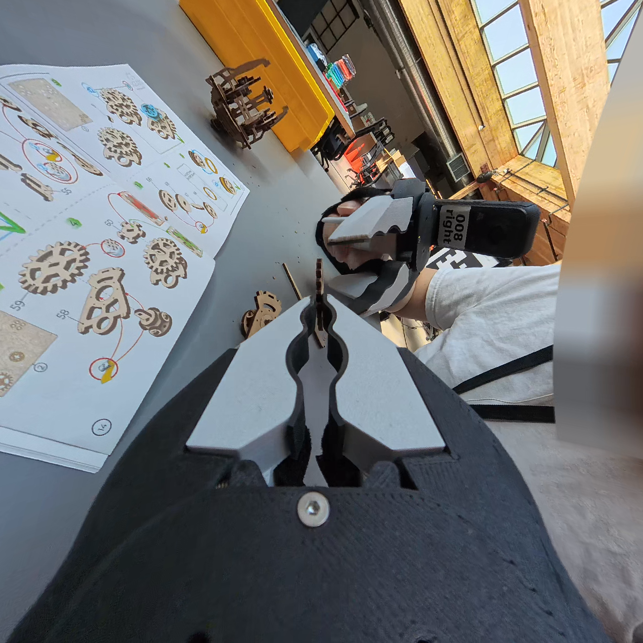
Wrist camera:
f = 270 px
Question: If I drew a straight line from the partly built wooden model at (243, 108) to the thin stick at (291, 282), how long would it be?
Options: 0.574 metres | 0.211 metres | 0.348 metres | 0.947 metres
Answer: 0.211 metres

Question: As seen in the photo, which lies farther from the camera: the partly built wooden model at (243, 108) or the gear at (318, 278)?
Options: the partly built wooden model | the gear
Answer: the partly built wooden model

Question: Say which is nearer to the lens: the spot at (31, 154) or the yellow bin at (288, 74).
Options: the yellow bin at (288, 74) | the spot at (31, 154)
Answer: the spot at (31, 154)

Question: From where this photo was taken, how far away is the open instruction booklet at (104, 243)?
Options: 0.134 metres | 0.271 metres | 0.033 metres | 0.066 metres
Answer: 0.134 metres

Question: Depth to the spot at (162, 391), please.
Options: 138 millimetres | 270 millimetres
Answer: 138 millimetres

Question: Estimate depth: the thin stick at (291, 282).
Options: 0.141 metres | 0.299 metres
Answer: 0.299 metres

